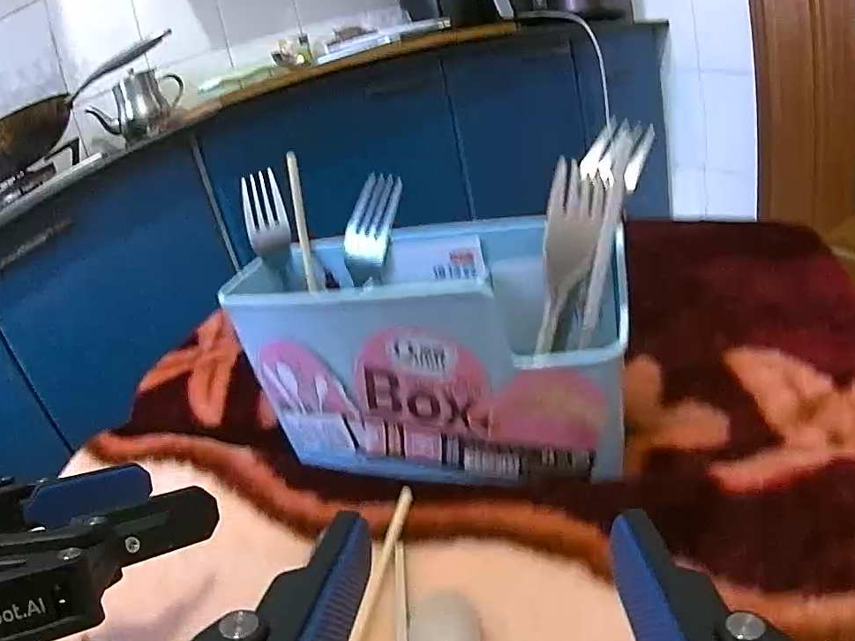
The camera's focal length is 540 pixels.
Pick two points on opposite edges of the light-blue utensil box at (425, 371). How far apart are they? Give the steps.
Actual size ≈ 12.5 cm
Opposite edges: (419, 227), (431, 480)
Apparent size = sqrt((431 - 419)^2 + (480 - 227)^2) = 253 px
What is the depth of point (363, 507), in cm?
25.7
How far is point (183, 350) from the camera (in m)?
0.432
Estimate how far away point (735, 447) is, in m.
0.263
